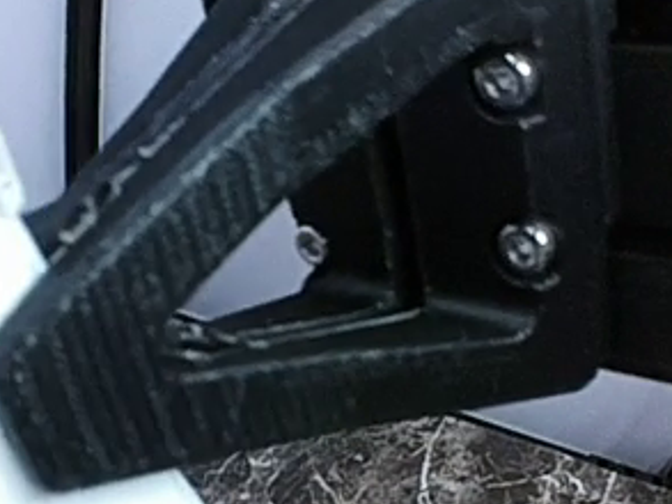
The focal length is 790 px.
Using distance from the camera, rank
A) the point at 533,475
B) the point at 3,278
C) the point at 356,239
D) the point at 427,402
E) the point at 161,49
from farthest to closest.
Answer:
the point at 161,49 > the point at 533,475 > the point at 356,239 > the point at 427,402 > the point at 3,278

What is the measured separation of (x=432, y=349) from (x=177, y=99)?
40mm

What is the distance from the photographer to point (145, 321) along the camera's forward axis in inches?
2.63

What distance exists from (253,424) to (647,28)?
73 millimetres

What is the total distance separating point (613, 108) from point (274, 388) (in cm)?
5.8

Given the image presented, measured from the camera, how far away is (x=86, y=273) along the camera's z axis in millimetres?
63

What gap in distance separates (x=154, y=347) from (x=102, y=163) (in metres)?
0.019

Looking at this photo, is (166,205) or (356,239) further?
(356,239)

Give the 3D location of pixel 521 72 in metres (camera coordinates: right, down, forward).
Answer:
(0.021, -0.020, 0.085)

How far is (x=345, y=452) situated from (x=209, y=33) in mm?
618

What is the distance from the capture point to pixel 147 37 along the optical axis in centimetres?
82.6

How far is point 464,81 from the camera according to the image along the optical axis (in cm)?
9.0

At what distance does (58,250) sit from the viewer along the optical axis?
6.6cm

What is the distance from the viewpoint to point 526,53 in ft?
0.281

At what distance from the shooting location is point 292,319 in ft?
0.320

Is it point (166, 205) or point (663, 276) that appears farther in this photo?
point (663, 276)

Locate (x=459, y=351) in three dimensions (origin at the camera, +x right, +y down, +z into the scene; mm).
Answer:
(15, 12, 91)

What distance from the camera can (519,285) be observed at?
9.7 centimetres

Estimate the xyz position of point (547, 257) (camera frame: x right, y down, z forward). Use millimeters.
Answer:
(26, 1, 94)

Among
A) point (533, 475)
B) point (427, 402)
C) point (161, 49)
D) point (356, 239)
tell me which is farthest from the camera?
point (161, 49)

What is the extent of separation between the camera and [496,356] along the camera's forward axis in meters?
0.094

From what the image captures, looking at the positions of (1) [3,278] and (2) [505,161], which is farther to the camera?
(2) [505,161]
